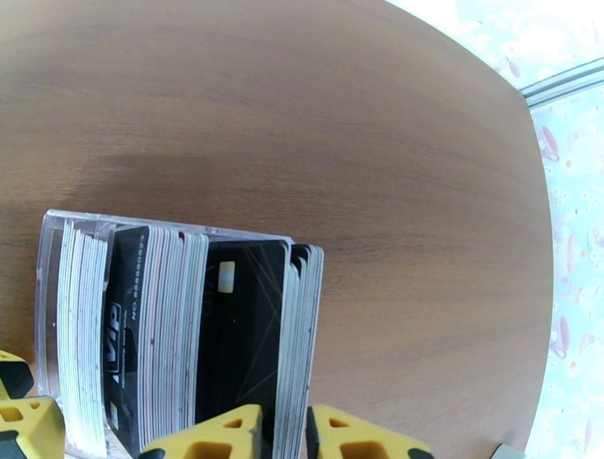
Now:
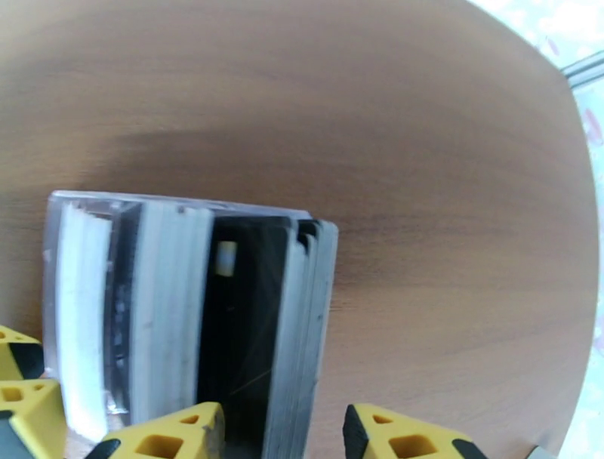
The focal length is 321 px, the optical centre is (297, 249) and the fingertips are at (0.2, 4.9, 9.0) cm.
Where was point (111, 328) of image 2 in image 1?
[105, 345]
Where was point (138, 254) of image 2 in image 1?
[143, 275]
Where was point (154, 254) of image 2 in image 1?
[156, 276]
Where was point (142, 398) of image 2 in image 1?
[147, 410]
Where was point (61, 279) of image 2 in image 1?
[61, 299]
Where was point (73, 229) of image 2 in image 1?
[72, 250]
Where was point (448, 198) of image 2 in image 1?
[406, 219]
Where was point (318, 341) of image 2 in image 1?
[308, 351]
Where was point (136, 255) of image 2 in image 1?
[141, 277]
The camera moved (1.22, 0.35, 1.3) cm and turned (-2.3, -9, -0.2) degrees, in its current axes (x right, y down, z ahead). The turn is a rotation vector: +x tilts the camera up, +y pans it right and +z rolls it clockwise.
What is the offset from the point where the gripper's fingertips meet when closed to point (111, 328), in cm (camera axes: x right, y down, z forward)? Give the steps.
Match in image 1: (105, 345)
Lens distortion: small
Without the rotation = (105, 345) rotated by (2.3, 9, 0.2) degrees = (169, 324)
Shift in x = 169 - 111 = 58 px
Pixels from centre = 169 - 297 = -128 px
Depth = (focal length × move right - pixels from centre × move ahead) / shift = (321 × 1.22 - (-128) × 1.3) / 58 = (391.62 - (-166.4)) / 58 = 558.02 / 58 = 9.6 cm
Right of the camera ≈ -6.6 cm
Down from the camera ≈ 2.8 cm
From the fingertips = (right, down, depth) - fingertips = (-6.6, 2.8, 9.6) - (0.2, 4.9, 9.0) = (-6.8, -2.1, 0.6) cm
Between the fingers? no
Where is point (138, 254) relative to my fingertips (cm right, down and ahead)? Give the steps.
Match in image 1: (143, 275)
Lens distortion: small
Without the rotation = (143, 275) rotated by (2.3, 9, 0.2) degrees = (201, 260)
Shift in x = 201 - 138 = 63 px
Pixels from centre = 201 - 297 = -96 px
Depth = (focal length × move right - pixels from centre × move ahead) / shift = (321 × 1.22 - (-96) × 1.3) / 63 = (391.62 - (-124.8)) / 63 = 516.42 / 63 = 8.2 cm
Right of the camera ≈ -4.5 cm
Down from the camera ≈ 0.1 cm
From the fingertips = (right, down, depth) - fingertips = (-4.5, 0.1, 8.2) - (0.2, 4.9, 9.0) = (-4.7, -4.8, -0.8) cm
Between the fingers? no
